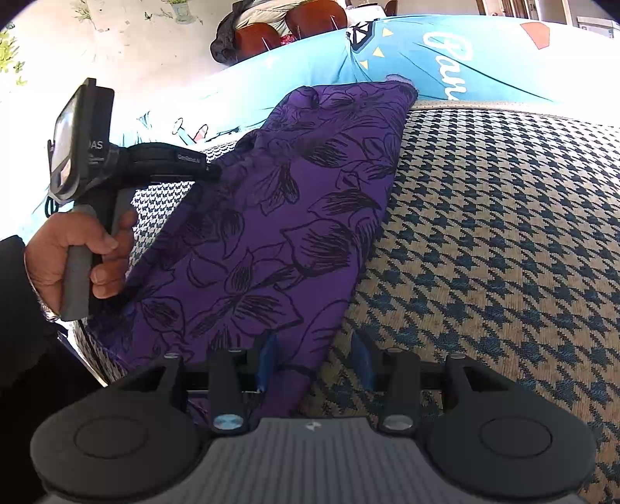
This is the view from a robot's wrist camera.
the garment near (279, 217) depth from viewpoint (centimetres): 26.4
depth of pixel (86, 278) (centimetres): 17.2
camera proximity pixel (242, 132) vs pixel (142, 75): pixel (242, 132)
pixel (110, 370) z distance from camera (centimetres): 24.0
measured depth of pixel (457, 85) (centimetres): 36.3
farther of pixel (186, 468) and pixel (458, 204): pixel (458, 204)
est. distance pixel (458, 204) to the garment near (279, 217) (centimetres): 16.3
